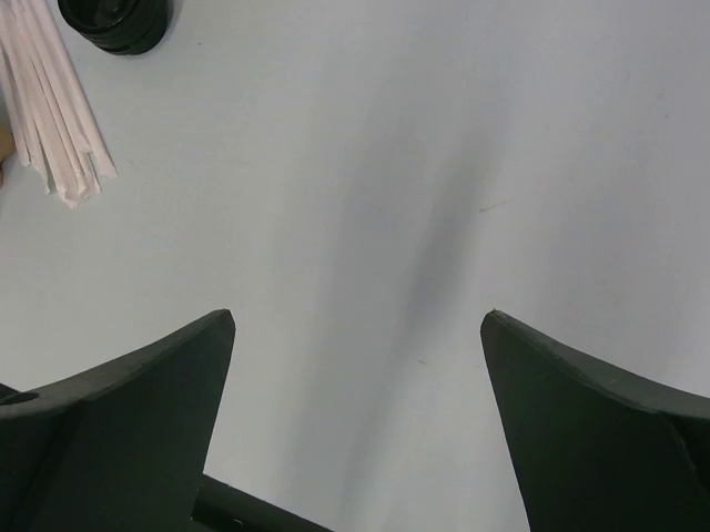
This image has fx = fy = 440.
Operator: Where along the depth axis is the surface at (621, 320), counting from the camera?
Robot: 332 mm
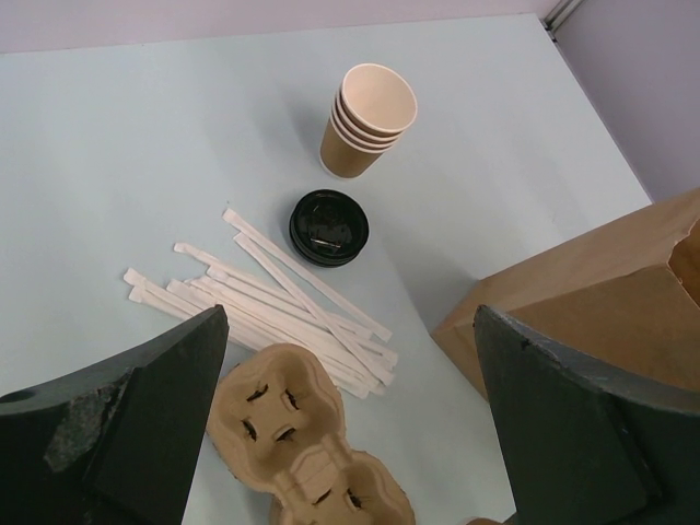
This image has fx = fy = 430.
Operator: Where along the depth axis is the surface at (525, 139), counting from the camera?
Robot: 719 mm
